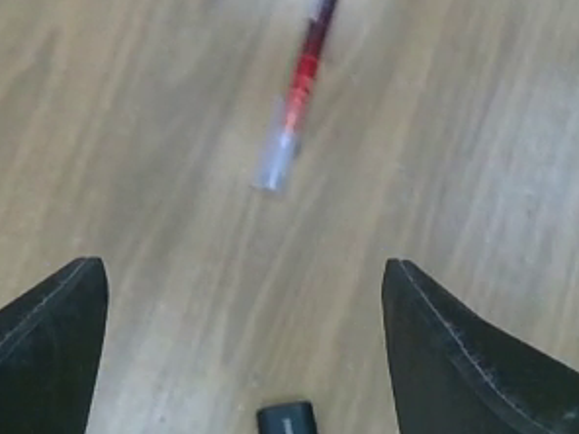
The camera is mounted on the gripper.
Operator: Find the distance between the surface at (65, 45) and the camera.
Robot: I'd say 14.2 in.
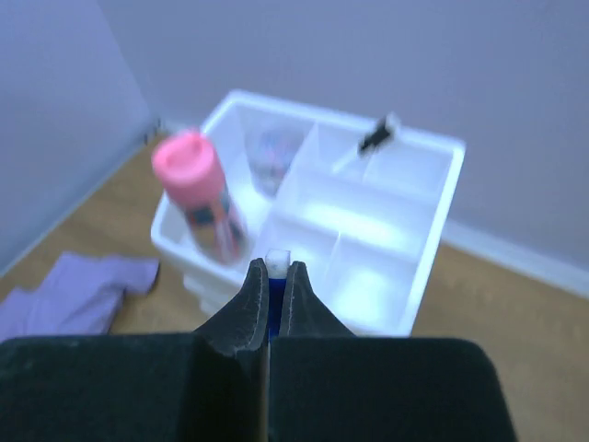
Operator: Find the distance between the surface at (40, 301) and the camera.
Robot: I'd say 21.2 in.
